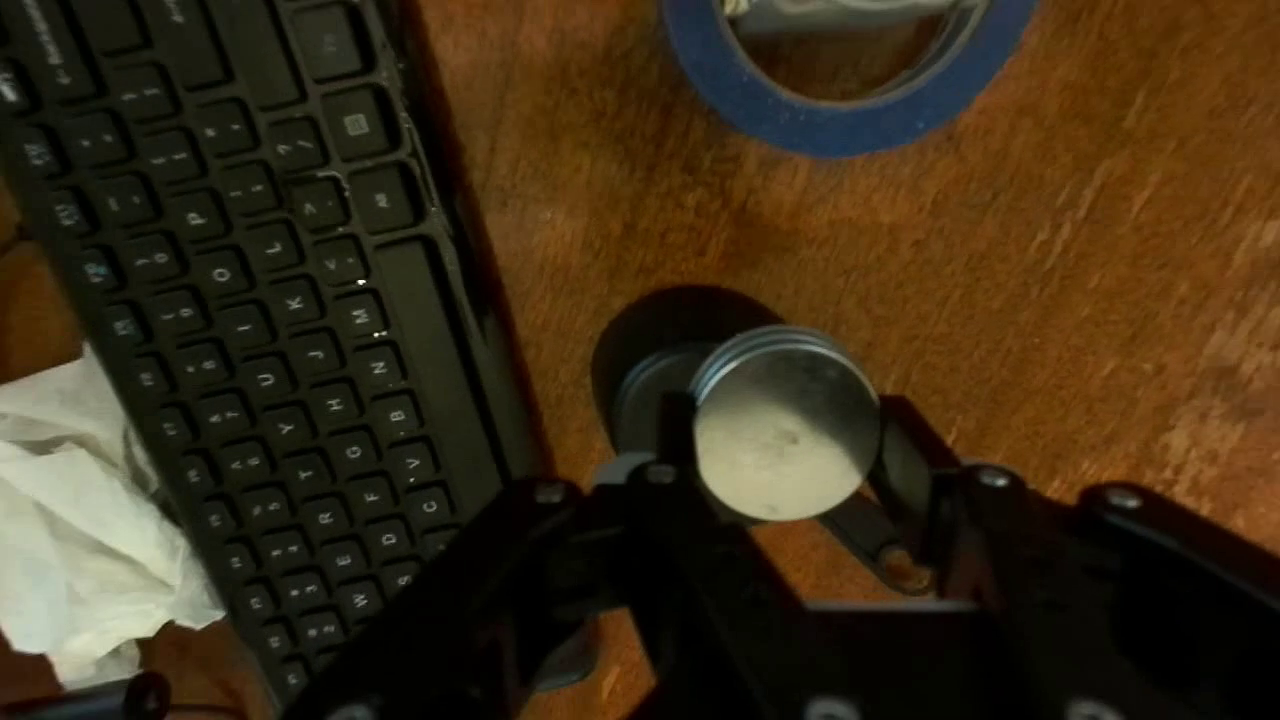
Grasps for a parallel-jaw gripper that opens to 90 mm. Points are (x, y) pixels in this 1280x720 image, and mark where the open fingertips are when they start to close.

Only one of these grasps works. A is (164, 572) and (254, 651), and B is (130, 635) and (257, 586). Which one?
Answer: B

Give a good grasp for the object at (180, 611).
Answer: [[151, 617], [222, 587]]

